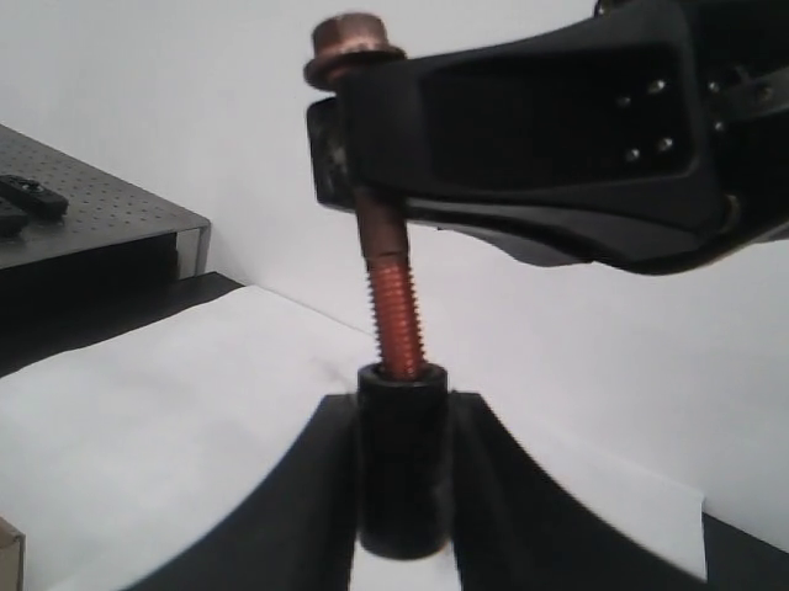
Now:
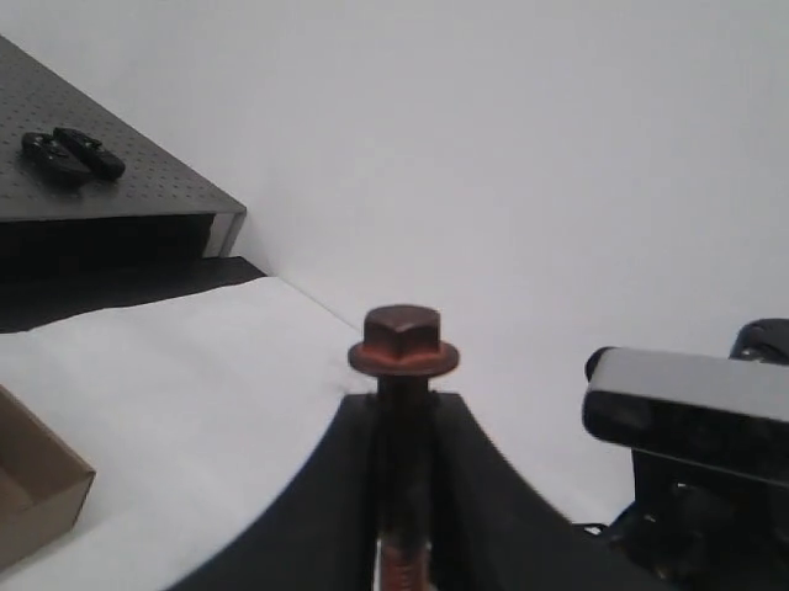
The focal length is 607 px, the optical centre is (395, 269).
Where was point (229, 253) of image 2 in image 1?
[204, 269]
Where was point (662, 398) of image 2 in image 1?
moved
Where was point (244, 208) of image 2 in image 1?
[208, 221]
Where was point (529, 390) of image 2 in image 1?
[531, 353]
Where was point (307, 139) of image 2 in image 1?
[252, 135]
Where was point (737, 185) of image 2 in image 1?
hidden
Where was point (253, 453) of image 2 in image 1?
[230, 478]
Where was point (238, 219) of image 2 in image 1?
[204, 234]
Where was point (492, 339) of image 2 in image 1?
[482, 306]
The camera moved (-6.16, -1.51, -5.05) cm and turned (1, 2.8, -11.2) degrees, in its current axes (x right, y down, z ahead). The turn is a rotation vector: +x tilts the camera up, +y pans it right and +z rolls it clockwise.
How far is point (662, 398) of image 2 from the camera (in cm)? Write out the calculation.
Same point in image 1: it moved, so can't triangulate
Depth ≈ 20.6 cm
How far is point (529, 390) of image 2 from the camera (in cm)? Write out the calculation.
Same point in image 1: (531, 353)
Lens distortion: small
Without the rotation = (531, 353) rotated by (-1, -2.8, 11.2) degrees = (481, 385)
Parallax in x = 481 − 529 = -48 px
Pixels from centre = 481 − 395 = 86 px
Depth = (focal length × move right − pixels from centre × move ahead) / parallax = (607 × (-6.16) − 86 × (-5.05)) / (-48) = (-3739.12 − (-434.3)) / (-48) = -3304.82 / (-48) = 68.9 cm
